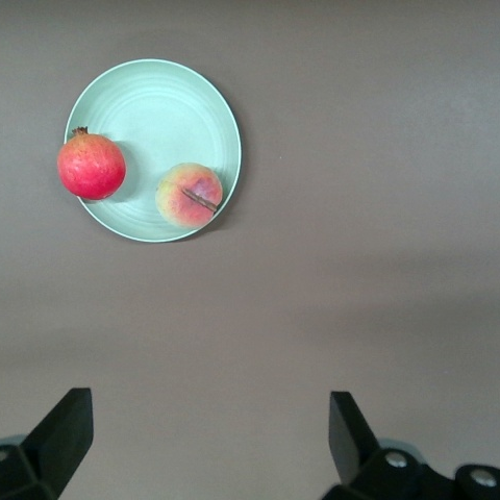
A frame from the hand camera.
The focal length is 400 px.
fingertip move to the fruit	16.2cm to the left, then 12.1cm up, then 32.5cm forward
